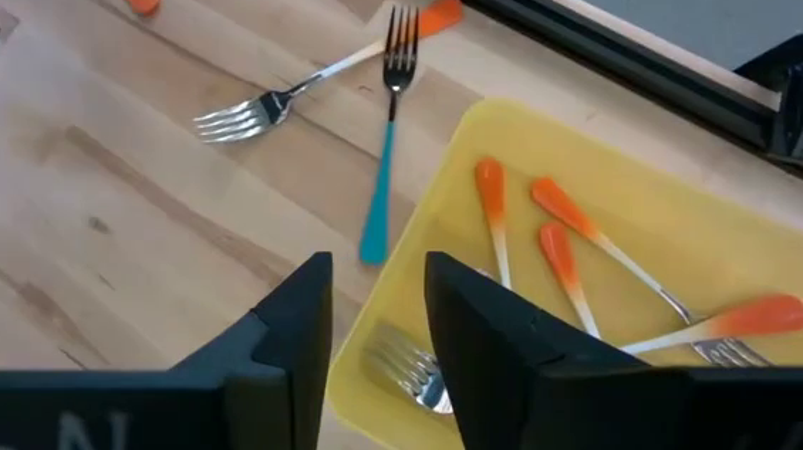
(1) Swiping on a touchscreen showing this image from the teal handle seen at [374, 240] straight over to the orange-handled fork seen at [725, 351], would the swipe go right or left?
Solution: right
(2) If you push the yellow tray seen at [715, 251] toward the centre of the photo, on which side of it are you, right or left?
Solution: right
(3) If the image were cropped to keep only x < width / 2, would the orange-handled fork seen at [725, 351] be cut out?
Solution: yes
(4) With a dark bar growing down from the image's top, would the teal-handled fork seen at [400, 53] stay uncovered longer than the orange-handled fork seen at [725, 351]?
Solution: no
